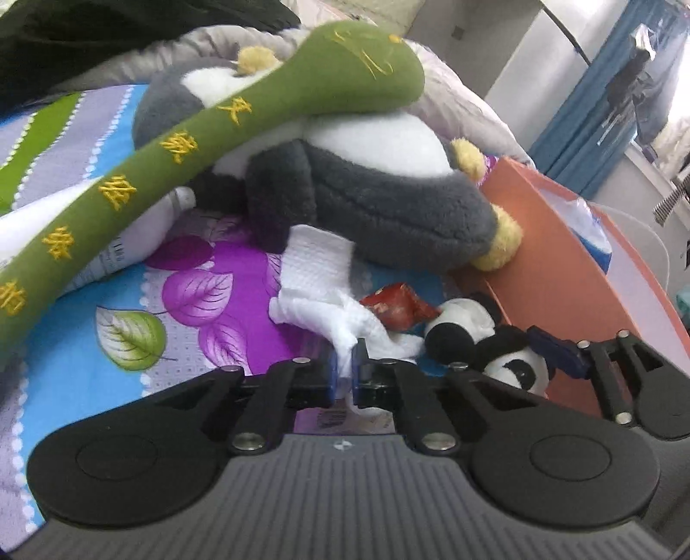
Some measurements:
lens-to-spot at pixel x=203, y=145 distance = 14.2 centimetres.
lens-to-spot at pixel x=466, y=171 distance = 28.5 centimetres.
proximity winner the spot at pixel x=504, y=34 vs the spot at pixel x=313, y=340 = The spot at pixel x=313, y=340.
